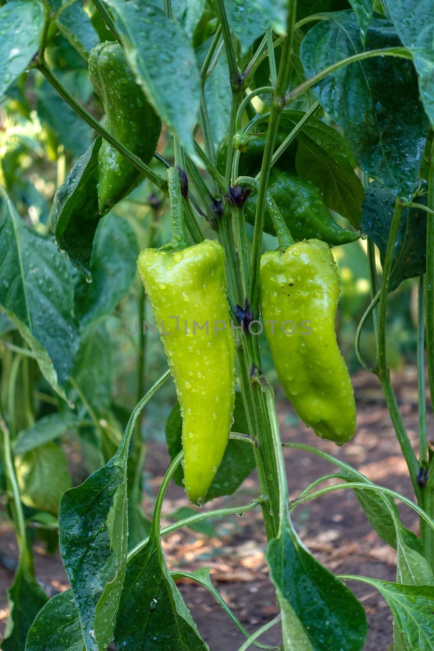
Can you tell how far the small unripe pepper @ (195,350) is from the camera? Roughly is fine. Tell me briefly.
Close to 49 cm.
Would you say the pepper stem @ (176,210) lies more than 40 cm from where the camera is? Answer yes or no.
Yes.
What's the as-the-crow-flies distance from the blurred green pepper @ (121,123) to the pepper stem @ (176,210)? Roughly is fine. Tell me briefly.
Around 8 cm, point to point.
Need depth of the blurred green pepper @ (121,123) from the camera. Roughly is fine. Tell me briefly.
Around 54 cm.
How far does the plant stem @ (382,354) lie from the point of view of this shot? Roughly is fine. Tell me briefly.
The camera is 60 cm from the plant stem @ (382,354).
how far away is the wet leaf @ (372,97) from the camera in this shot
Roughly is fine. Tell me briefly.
Depth: 50 cm.
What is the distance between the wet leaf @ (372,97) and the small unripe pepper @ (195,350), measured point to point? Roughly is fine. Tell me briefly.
Around 16 cm, point to point.
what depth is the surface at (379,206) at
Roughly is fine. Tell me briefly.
Approximately 59 cm.
